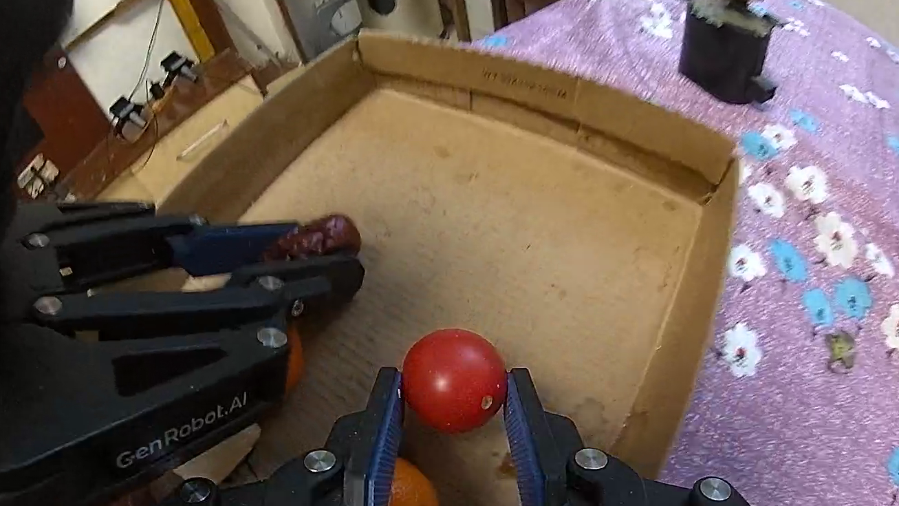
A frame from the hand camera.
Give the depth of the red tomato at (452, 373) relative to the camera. 10.8 cm.
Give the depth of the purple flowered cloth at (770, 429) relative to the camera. 11.3 cm.
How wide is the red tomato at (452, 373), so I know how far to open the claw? 2.8 cm.
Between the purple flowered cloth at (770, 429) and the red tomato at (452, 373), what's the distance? 11.8 cm.
